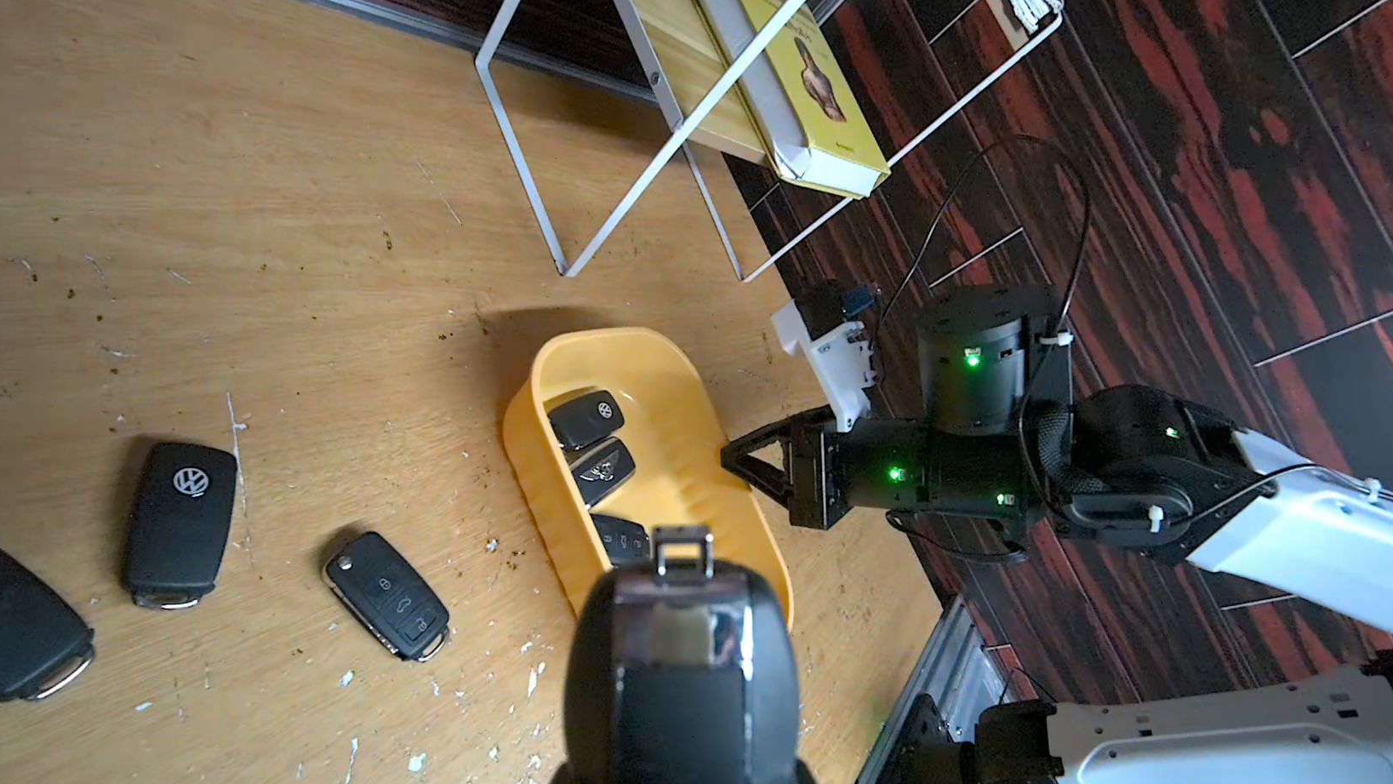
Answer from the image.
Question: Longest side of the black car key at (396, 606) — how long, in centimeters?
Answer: 6.9 centimetres

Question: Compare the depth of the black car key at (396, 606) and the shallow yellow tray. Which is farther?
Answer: the shallow yellow tray

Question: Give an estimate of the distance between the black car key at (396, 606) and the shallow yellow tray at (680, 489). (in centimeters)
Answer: 24.3 centimetres

